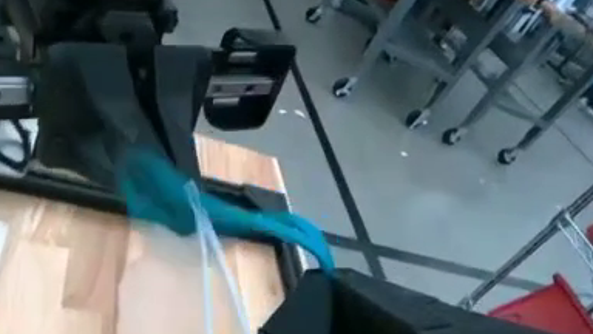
depth of the surface at (443, 13)
1) 5.9 meters
2) 3.5 meters
3) 2.1 meters
Answer: 2)
Is the distance from the camera to the surface at (340, 116) greater than the distance to the surface at (562, 54)?
1) Yes
2) No
Answer: 2)
what is distance of the surface at (550, 19) to the camera
1) 3.1 meters
2) 1.7 meters
3) 5.7 meters
Answer: 1)
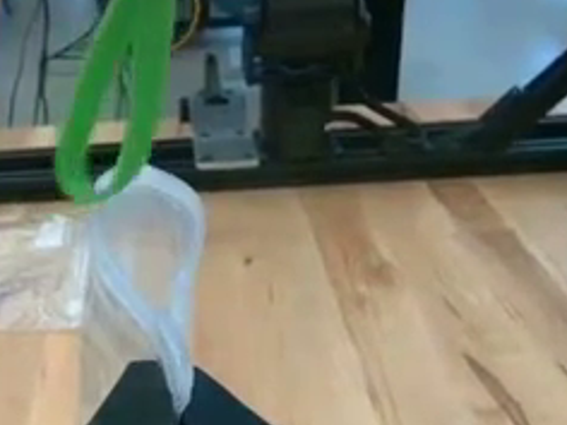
depth of the surface at (251, 202)
1) 0.6 meters
2) 0.2 meters
3) 0.3 meters
4) 1.2 meters
Answer: 1)
Is the distance from the camera to the surface at (217, 188) greater than the distance to the surface at (219, 258)?
1) No
2) Yes
Answer: 2)
what is distance of the surface at (536, 212) to the camera
1) 1.3 meters
2) 0.6 meters
Answer: 2)
